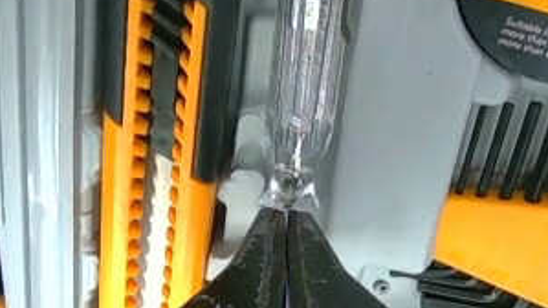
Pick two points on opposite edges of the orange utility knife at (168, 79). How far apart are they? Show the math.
Real span ≈ 2.6 cm
Edge pixels: (101, 77), (235, 82)
Span in pixels = √((235 - 101)² + (82 - 77)²) = 134 px
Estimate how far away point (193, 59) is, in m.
0.14
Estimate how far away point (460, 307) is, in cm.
16.1
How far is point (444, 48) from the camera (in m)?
0.14
